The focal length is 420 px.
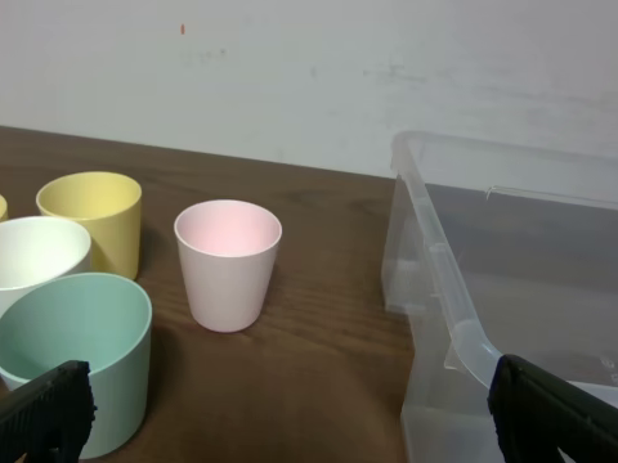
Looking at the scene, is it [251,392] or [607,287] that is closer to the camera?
[251,392]

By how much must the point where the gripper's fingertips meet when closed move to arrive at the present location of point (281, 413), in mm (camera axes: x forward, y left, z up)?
(180, 12, -86)

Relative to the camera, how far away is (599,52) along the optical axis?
1.697 ft

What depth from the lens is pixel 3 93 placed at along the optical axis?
1.950 feet

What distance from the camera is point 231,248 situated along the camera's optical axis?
1.136 feet

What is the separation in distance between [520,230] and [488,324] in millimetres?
101

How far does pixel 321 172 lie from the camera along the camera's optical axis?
0.61m

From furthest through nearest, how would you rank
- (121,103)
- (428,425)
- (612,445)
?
(121,103) → (428,425) → (612,445)

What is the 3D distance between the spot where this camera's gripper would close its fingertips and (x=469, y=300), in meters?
0.12

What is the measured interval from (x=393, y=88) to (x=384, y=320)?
0.33m

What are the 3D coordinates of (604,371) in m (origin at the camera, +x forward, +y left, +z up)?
(0.341, -0.233, -0.110)

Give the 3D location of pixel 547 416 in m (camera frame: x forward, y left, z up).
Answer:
(0.073, -0.040, -0.031)

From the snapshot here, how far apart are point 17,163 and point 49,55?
0.544ft

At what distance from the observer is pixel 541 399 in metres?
0.07

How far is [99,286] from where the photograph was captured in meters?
0.24

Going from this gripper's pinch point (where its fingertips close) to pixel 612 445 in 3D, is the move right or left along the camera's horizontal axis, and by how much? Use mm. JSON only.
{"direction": "right", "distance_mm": 50}

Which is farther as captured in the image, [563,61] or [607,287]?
[563,61]

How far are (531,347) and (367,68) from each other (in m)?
0.38

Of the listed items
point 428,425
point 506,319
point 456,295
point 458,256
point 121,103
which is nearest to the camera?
point 456,295

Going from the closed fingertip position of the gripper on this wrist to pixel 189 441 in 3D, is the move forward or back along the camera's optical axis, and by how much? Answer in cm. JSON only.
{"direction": "forward", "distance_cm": 15.3}

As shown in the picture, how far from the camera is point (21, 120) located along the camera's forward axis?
0.61 metres

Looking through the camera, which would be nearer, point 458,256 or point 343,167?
point 458,256

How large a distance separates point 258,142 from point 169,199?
0.17 m

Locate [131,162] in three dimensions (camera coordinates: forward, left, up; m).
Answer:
(0.562, 0.245, 0.095)

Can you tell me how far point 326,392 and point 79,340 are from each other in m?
0.17

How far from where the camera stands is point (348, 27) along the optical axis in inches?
20.50

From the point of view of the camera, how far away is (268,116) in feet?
1.92
